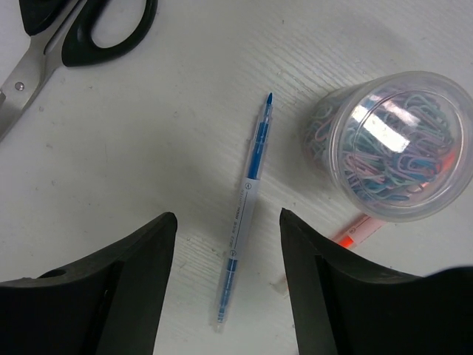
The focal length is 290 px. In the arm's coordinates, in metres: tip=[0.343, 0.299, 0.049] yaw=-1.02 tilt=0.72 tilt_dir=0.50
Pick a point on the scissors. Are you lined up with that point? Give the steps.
Scissors: at (58, 25)
Where the gripper would land if it went straight down: (227, 207)
Gap right in the picture ≈ -0.082 m
Gap up in the picture ≈ 0.096 m
Picture right, in the arm's axes = (cos(yaw), sin(yaw)) = (cos(-1.02), sin(-1.02)) = (0.523, -0.852)
Picture up, in the arm's axes = (-sin(yaw), cos(yaw)) = (0.852, 0.523)
Move = gap right * picture right + gap up * picture up = -0.082 * (0.523, -0.852) + 0.096 * (0.852, 0.523) = (0.039, 0.120) m
New position = tip + move = (0.343, 0.299) + (0.039, 0.120) = (0.382, 0.419) m
Distance to move = sqrt(0.039^2 + 0.120^2) = 0.126 m
Lined up (within 0.02 m)? 0.126 >= 0.02, so no
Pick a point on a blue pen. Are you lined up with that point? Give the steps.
Blue pen: at (250, 184)
Where the gripper would land if it went straight down: (227, 207)
Gap right in the picture ≈ 0.013 m
Gap up in the picture ≈ 0.013 m
Picture right, in the arm's axes = (cos(yaw), sin(yaw)) = (cos(-1.02), sin(-1.02)) = (0.523, -0.852)
Picture up, in the arm's axes = (-sin(yaw), cos(yaw)) = (0.852, 0.523)
Move = gap right * picture right + gap up * picture up = 0.013 * (0.523, -0.852) + 0.013 * (0.852, 0.523) = (0.018, -0.004) m
New position = tip + move = (0.343, 0.299) + (0.018, -0.004) = (0.361, 0.295) m
Distance to move = sqrt(0.018^2 + (-0.004)^2) = 0.018 m
Lined up (within 0.02 m)? 0.018 < 0.02, so yes
